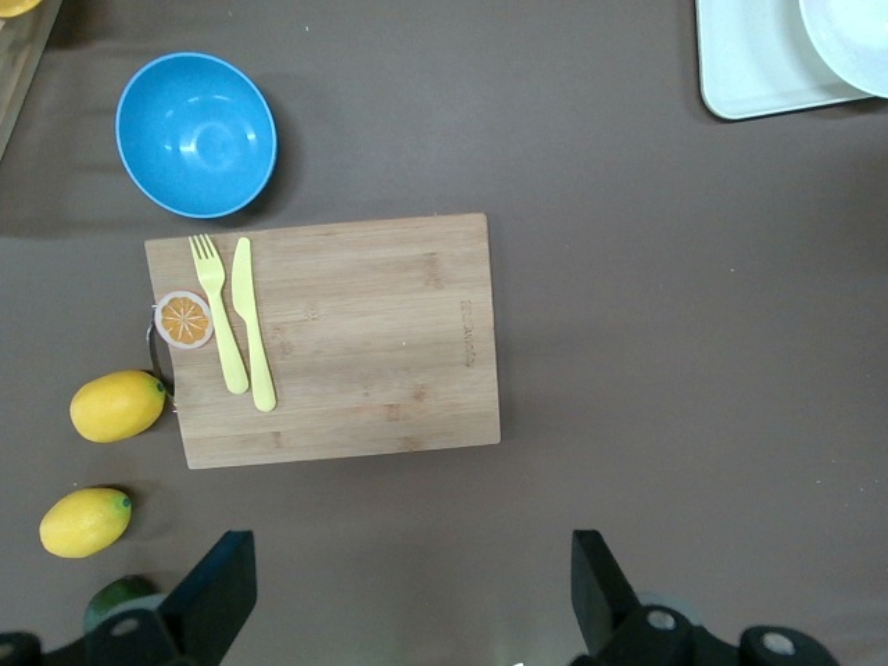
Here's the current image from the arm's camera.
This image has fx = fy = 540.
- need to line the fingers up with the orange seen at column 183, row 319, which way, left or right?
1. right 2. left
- 2. left
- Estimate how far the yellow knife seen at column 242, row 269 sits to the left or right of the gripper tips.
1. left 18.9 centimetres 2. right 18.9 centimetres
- 1. left 18.9 centimetres
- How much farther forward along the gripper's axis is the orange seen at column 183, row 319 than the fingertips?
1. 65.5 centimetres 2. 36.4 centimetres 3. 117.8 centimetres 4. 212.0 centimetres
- 2. 36.4 centimetres
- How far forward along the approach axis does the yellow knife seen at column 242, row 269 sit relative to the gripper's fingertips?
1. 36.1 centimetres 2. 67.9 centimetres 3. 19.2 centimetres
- 1. 36.1 centimetres
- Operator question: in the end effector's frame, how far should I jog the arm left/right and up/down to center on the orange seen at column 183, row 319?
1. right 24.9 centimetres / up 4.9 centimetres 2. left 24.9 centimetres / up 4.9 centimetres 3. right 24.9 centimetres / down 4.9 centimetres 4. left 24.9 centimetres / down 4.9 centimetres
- 2. left 24.9 centimetres / up 4.9 centimetres
